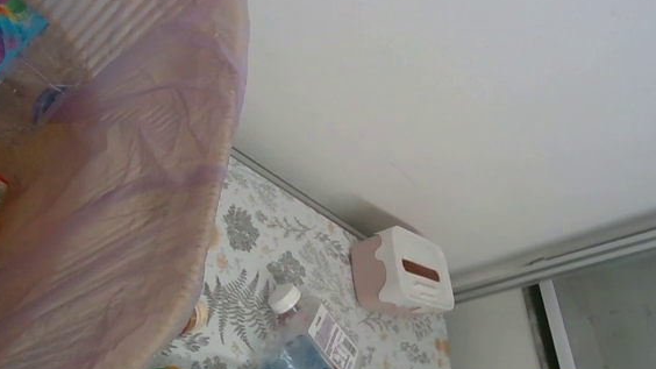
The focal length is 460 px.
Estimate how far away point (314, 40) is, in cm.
52.3
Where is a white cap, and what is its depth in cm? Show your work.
Location: (286, 295)
Edges: (272, 309), (295, 286)
Size in pixels = √((295 - 272)² + (309 - 286)²) = 33 px
Real size ≈ 3.9 cm
Depth = focal length · real size / size in pixels = 460 · 3.9 / 33 = 54.4 cm
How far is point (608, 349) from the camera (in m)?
0.859
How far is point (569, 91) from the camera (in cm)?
59.6
